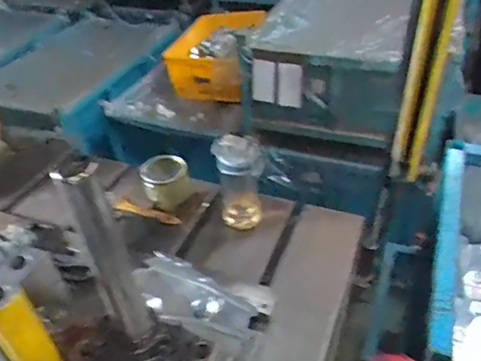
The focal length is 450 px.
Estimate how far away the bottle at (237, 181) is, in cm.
82.8
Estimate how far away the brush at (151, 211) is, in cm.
83.5
